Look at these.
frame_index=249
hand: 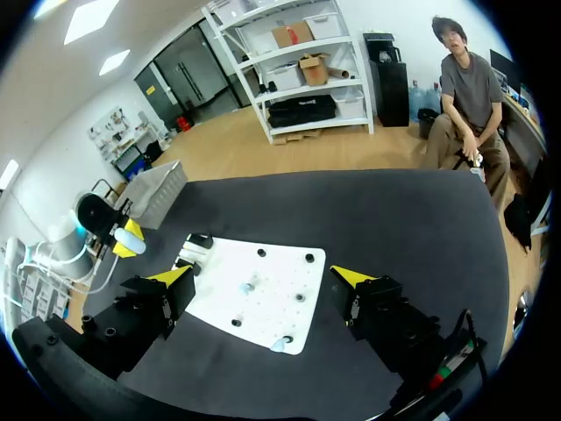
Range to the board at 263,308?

Approx. 24 cm.

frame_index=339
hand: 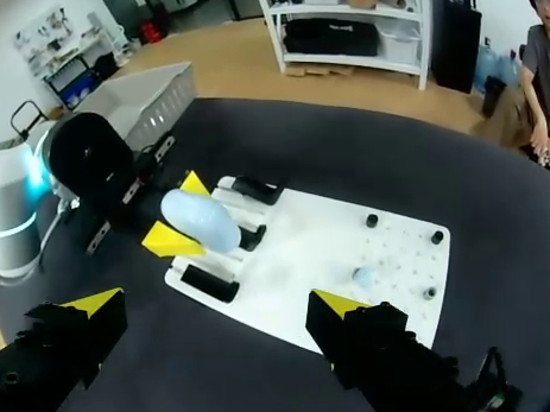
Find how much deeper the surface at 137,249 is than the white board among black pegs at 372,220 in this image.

Approx. 5 cm.

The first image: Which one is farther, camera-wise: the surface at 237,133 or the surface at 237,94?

The surface at 237,94.

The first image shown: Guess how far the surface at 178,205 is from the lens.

Approx. 52 cm.

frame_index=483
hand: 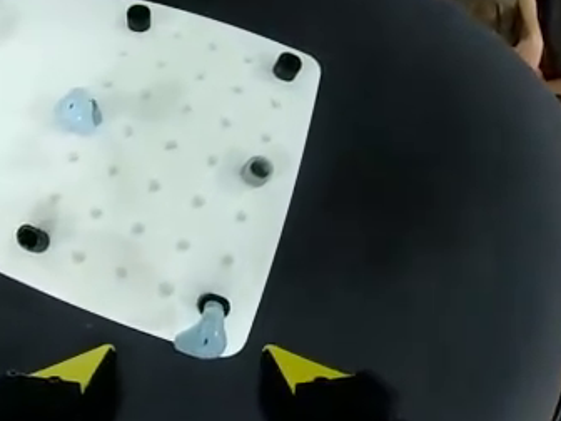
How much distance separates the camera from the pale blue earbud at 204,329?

Approx. 11 cm.

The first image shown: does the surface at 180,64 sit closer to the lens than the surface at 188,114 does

Yes.

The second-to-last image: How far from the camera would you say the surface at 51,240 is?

Approx. 34 cm.

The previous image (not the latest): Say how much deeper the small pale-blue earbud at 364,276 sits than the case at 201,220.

Approx. 8 cm.

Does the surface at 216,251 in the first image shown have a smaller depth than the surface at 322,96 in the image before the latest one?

Yes.

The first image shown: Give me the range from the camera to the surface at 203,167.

Approx. 234 cm.

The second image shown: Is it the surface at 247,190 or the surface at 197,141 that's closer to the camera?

The surface at 247,190.

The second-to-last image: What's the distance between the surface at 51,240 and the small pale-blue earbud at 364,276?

Approx. 53 cm.

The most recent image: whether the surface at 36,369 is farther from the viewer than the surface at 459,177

No.

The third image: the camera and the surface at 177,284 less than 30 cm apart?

Yes.

